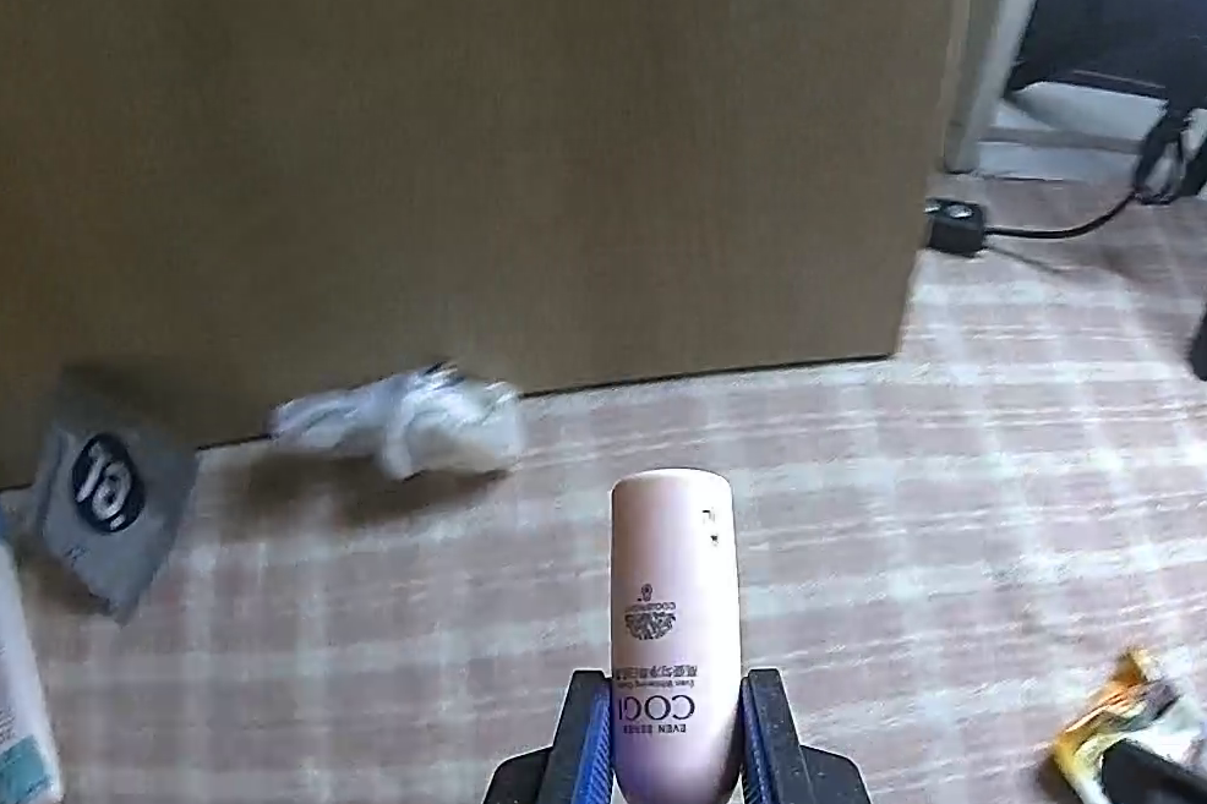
Q1. The crumpled white bag @ (410, 433): how wide? Use centimeters. A rough figure will do. Leave out the unit.
A1. 3

Q2. Between the grey pouch @ (110, 501) and the pale pink bottle @ (673, 617), what's closest to the camera?
A2. pale pink bottle

Q3. Which is further off, the crumpled white bag @ (410, 433) or the wooden panel @ (325, 36)?
A3. crumpled white bag

